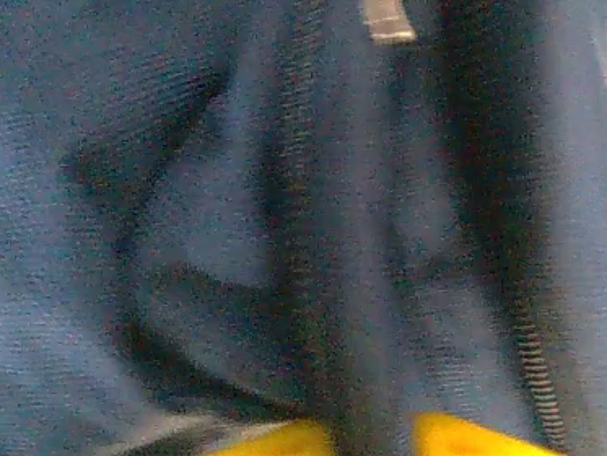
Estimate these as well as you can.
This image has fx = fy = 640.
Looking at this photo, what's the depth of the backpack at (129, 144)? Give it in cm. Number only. 9.7
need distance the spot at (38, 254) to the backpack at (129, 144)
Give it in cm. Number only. 2.1
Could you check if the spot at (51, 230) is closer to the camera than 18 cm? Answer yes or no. Yes
